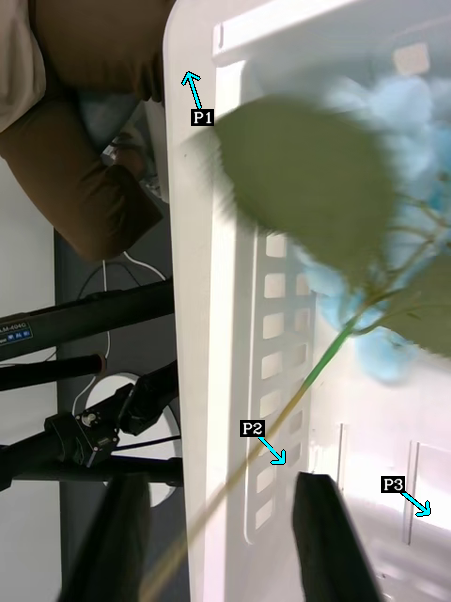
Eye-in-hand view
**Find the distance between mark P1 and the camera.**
34.9 centimetres

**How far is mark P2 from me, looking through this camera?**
26.2 centimetres

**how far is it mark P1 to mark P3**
41.4 centimetres

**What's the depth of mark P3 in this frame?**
24.8 centimetres

